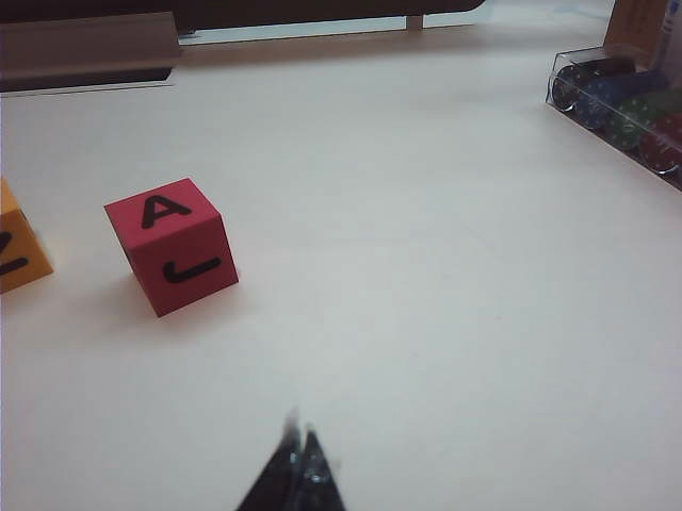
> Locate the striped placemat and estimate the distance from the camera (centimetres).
I can't spot any striped placemat.
> What's the range from the camera to the yellow block?
From the look of it, the yellow block is 29.2 centimeters from the camera.
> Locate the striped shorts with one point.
I can't spot any striped shorts.
> I'd like the distance from the camera to pixel (x=110, y=380).
The distance from the camera to pixel (x=110, y=380) is 24.4 centimeters.
> So how far is pixel (x=642, y=254) from pixel (x=204, y=393)?
The distance of pixel (x=642, y=254) from pixel (x=204, y=393) is about 26.8 centimeters.
